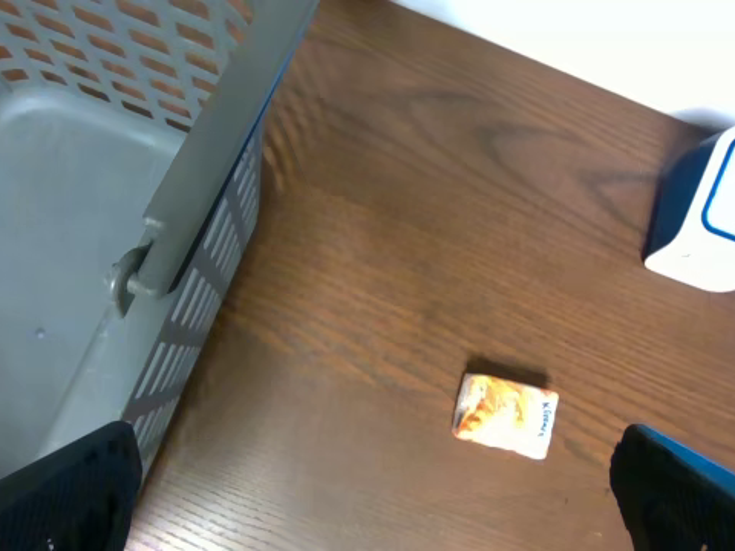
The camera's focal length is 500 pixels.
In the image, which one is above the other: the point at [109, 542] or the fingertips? The fingertips.
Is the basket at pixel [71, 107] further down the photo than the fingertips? No.
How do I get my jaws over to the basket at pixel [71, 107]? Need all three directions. 251 millimeters to the left; 18 millimeters up; 357 millimeters forward.
